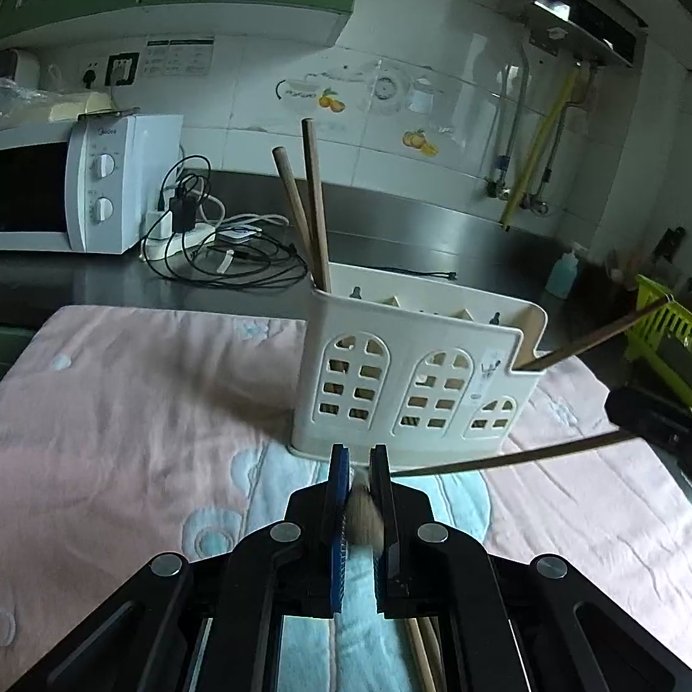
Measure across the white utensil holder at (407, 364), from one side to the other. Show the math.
Real span ≈ 15.5 cm
Edges: (407, 466), (434, 279)
Span in the image = √((434 − 407)² + (466 − 279)²) = 189 px
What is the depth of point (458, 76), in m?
0.771
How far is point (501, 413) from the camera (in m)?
0.303
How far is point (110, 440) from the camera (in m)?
0.260
